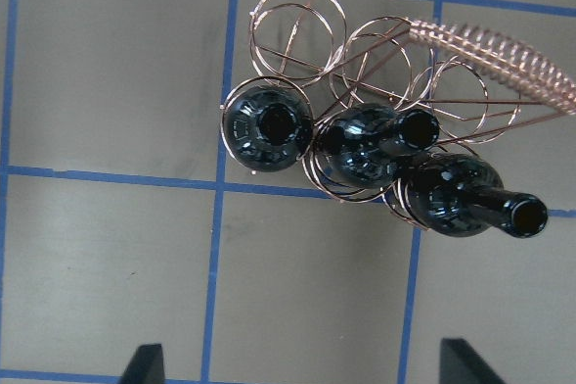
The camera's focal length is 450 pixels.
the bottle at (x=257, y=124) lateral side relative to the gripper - Left
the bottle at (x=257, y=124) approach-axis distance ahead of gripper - 199mm
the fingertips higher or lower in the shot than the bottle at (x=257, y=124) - Lower
